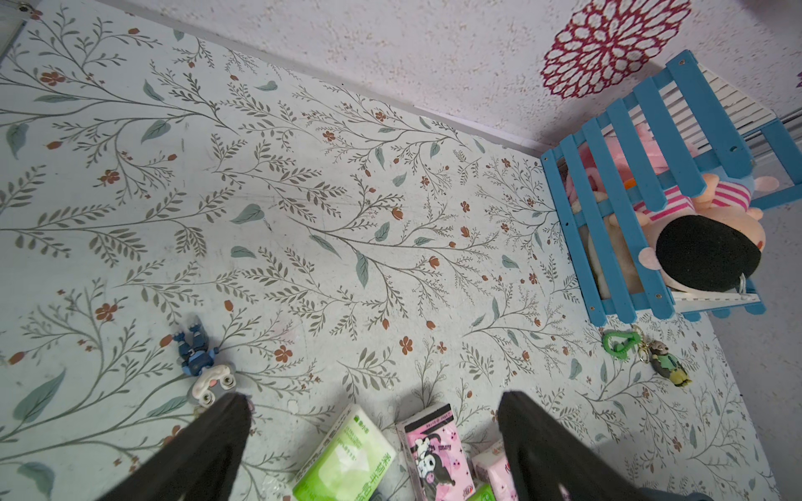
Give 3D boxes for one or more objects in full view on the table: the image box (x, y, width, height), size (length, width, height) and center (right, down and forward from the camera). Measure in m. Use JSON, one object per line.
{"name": "blue toy figurine", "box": [173, 321, 46, 56], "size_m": [0.036, 0.025, 0.020], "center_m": [-0.167, 0.076, 0.220]}

